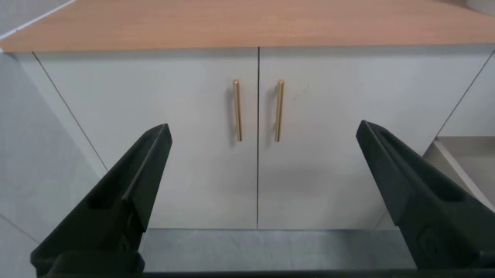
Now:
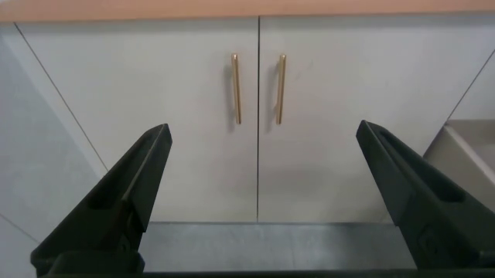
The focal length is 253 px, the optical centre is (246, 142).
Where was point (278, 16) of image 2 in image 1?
[276, 46]
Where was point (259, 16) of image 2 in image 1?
[259, 48]
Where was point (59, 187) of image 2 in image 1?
[69, 198]
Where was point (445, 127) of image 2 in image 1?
[434, 143]
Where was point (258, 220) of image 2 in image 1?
[258, 226]
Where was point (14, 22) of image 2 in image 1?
[32, 52]
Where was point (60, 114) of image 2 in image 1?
[71, 130]
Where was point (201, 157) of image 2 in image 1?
[203, 169]
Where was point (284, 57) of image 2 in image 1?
[282, 83]
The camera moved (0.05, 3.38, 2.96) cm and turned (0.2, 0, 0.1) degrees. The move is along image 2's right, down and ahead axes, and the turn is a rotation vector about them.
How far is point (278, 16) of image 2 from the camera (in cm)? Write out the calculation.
Same point in image 1: (276, 46)
Lens distortion: small
With the camera's turn undone = (276, 46) rotated by (-0.2, 0, -0.1) degrees = (276, 47)
Parallax in y = 47 - 16 = 31 px
Pixels from centre = 47 - 142 = -95 px
Depth = (focal length * move down - pixels from centre * move ahead) / parallax = (253 * 3.38 - (-95) * 2.96) / 31 = (855.14 - (-281.2)) / 31 = 1136.34 / 31 = 36.7 cm
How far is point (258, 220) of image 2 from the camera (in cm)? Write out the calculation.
Same point in image 1: (258, 226)
Lens distortion: small
With the camera's turn undone = (258, 226) rotated by (-0.2, 0, -0.1) degrees = (258, 227)
Parallax in y = 227 - 220 = 7 px, too small to triangulate
Depth by eye ~ 80.1 cm
